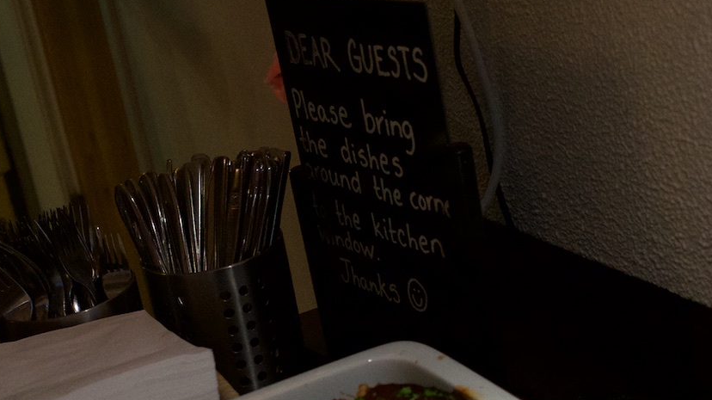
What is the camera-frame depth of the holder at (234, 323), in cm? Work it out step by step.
Opposite edges: (153, 314), (291, 276)
Actual size parallel to the image plane ≈ 12.3 cm
Size in the image = √((291 − 153)² + (314 − 276)²) = 143 px
Focal length ≈ 1330 px
Depth = focal length × actual size / size in the image = 1330 × 12.3 / 143 = 114.4 cm
